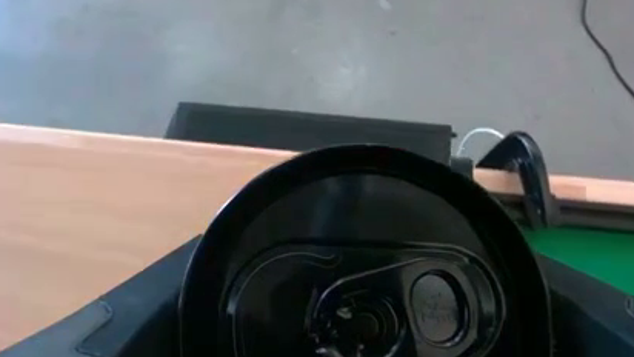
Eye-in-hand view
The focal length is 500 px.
nearest to cam (point (330,333)|point (82,71)):
point (330,333)
point (534,154) z distance from camera:
0.39 metres
direct distance point (68,113)–point (627,8):
1.68 metres
estimated 3D distance, point (605,130) to point (82,71):
1.50 metres
point (320,319) z distance from camera:
0.08 metres
point (605,130) camera depth:
1.38 metres
camera-to-point (627,8) distance:
1.50 metres
range to point (68,113):
1.41 metres
